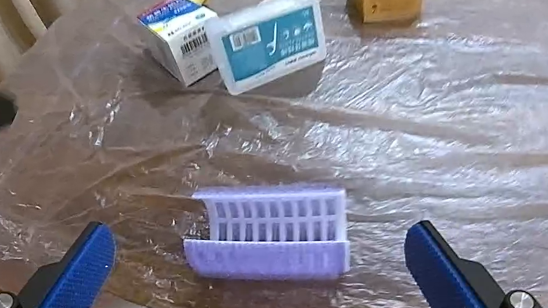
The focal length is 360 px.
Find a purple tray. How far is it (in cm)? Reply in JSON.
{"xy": [268, 237], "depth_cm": 15.0}
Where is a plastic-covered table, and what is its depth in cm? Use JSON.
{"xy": [482, 116], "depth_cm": 20.4}
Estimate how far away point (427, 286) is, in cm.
9.2
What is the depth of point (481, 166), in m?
0.181
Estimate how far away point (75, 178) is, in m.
0.237
